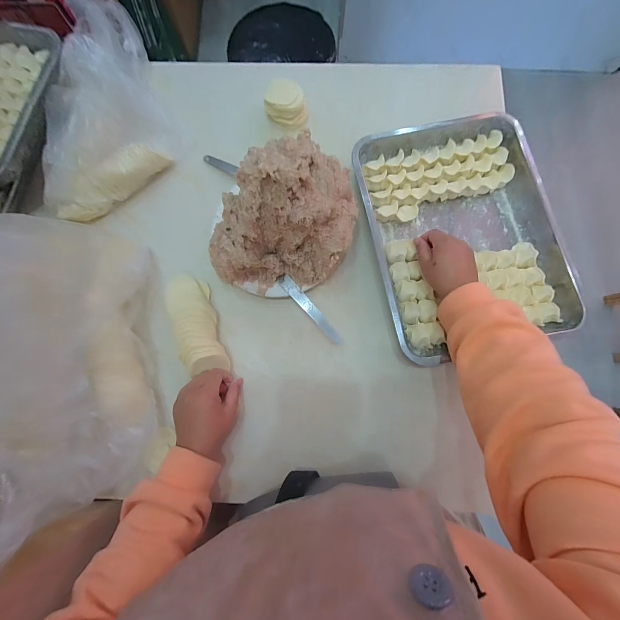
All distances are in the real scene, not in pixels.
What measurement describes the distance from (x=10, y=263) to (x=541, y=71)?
2200 millimetres

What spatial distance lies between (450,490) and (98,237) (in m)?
0.673

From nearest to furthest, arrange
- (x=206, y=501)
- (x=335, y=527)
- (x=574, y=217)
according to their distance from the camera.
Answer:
(x=335, y=527)
(x=206, y=501)
(x=574, y=217)

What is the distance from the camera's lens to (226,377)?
43.7 centimetres

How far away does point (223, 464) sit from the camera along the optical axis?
0.437 meters

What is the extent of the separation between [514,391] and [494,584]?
0.177 metres

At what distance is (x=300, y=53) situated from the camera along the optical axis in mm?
804

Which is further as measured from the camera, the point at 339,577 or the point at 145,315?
the point at 145,315

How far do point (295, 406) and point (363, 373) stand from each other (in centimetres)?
12.3

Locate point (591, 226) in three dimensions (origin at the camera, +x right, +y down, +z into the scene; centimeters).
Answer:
(127.0, -37.5, 129.0)

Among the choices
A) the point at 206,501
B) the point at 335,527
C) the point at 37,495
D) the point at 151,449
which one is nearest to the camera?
the point at 335,527

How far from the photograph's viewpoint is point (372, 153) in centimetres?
51.7

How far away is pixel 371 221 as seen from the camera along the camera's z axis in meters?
0.462

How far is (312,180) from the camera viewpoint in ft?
1.217

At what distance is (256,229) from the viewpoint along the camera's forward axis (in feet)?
1.325

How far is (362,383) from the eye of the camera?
462mm

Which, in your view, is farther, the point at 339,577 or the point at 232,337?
the point at 232,337

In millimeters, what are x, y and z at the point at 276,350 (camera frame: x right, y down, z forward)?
(-55, 68, 478)

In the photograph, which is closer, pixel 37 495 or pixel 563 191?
pixel 37 495

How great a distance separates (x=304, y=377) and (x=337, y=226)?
244mm

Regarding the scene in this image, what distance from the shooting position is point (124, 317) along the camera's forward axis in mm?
452

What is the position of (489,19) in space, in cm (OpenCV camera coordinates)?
(83.6, -134.9, 133.0)

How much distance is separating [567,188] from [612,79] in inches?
25.28
